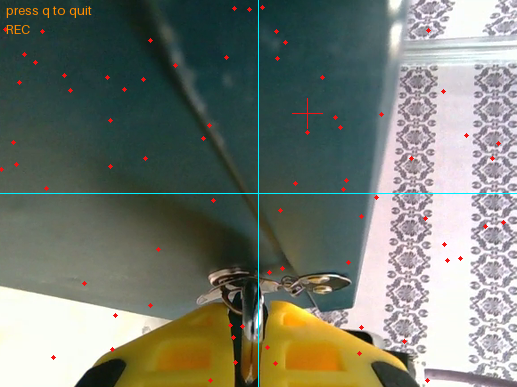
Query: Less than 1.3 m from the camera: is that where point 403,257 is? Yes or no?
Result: Yes
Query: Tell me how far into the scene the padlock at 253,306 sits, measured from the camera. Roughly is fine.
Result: 0.08 m
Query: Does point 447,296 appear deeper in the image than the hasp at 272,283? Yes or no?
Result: Yes
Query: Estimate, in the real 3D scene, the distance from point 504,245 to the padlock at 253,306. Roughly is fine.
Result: 0.69 m
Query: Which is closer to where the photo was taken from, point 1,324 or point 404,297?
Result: Point 1,324
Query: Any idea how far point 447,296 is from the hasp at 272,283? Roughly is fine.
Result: 0.64 m
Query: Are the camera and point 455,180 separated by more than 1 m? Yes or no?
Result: No
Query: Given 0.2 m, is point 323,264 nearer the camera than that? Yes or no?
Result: Yes
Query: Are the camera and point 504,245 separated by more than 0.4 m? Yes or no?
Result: Yes
